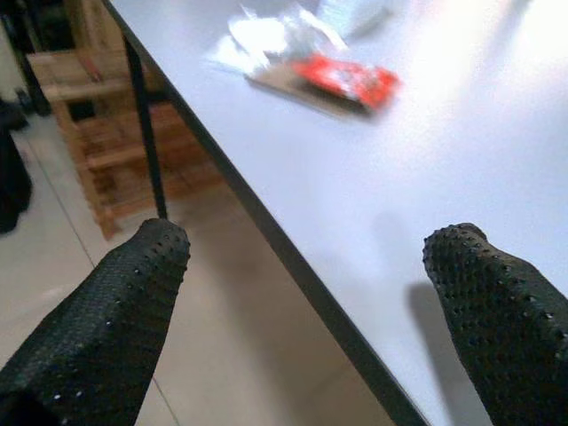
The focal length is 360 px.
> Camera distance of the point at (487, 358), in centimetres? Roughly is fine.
7
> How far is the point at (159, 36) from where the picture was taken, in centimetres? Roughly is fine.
30
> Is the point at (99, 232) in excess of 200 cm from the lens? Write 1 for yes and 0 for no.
0
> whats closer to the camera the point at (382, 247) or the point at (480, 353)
point at (480, 353)
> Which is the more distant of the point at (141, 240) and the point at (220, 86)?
point at (220, 86)
